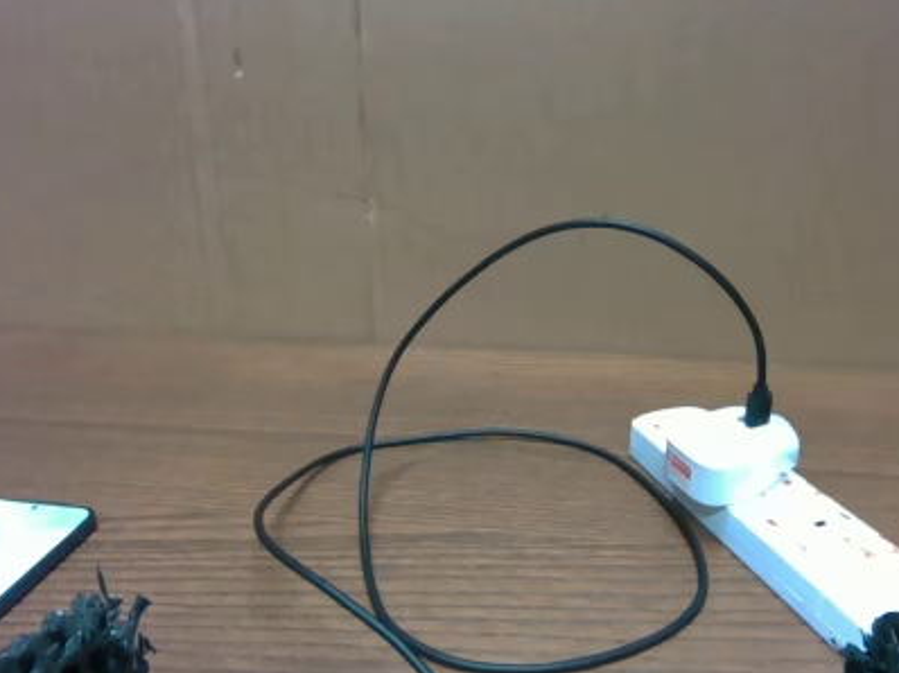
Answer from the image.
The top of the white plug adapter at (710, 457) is 0.058 meters above the table.
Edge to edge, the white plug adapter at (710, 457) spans 0.072 meters.
